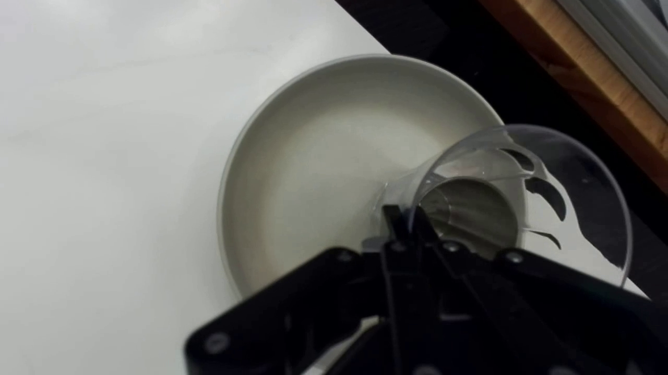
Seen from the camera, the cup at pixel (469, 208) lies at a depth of 8.5 in.
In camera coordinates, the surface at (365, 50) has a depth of 12.2 in.
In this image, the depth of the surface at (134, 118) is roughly 11.0 in.
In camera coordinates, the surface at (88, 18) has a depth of 10.8 in.
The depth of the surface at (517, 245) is 7.9 in.
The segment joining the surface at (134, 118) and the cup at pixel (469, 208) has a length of 9.5 in.
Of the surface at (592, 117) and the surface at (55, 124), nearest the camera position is the surface at (55, 124).
